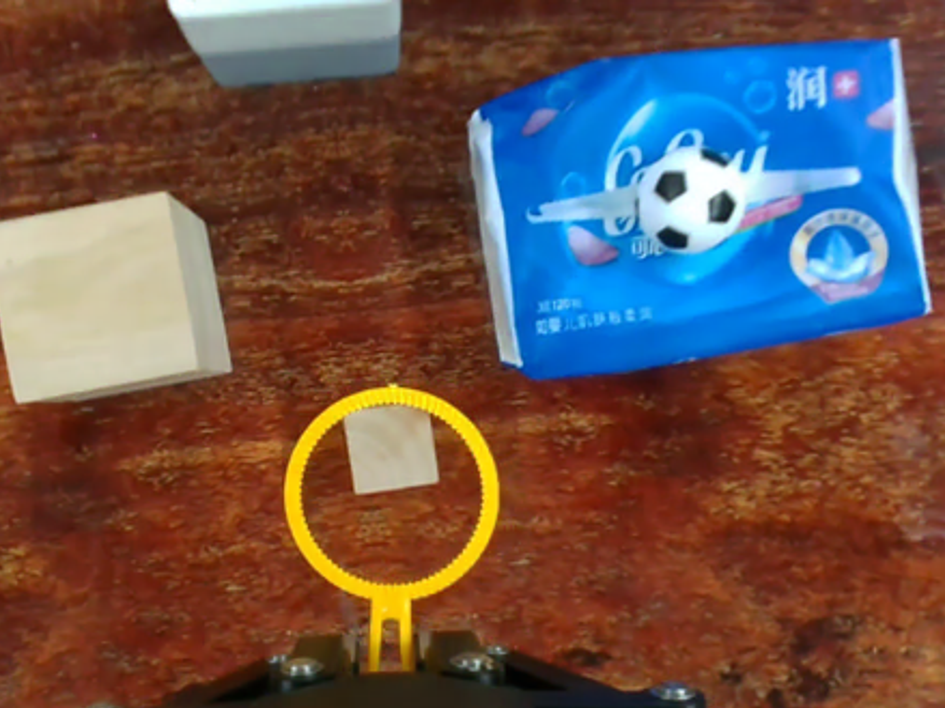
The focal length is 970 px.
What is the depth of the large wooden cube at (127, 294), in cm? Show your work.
True size ~ 7.6 cm
Endpoints: (0, 317), (214, 279)
Apparent size = sqrt((214 - 0)**2 + (317 - 279)**2) = 217 px
Distance = focal length * true size / apparent size = 970 * 7.6 / 217 = 34.0 cm
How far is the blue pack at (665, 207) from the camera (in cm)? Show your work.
True size ~ 14.8 cm
Endpoints: (483, 234), (916, 172)
Apparent size = sqrt((916 - 483)**2 + (234 - 172)**2) = 437 px
Distance = focal length * true size / apparent size = 970 * 14.8 / 437 = 32.9 cm
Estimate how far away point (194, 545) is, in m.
0.378
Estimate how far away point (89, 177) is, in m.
0.377
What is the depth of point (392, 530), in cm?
37.6
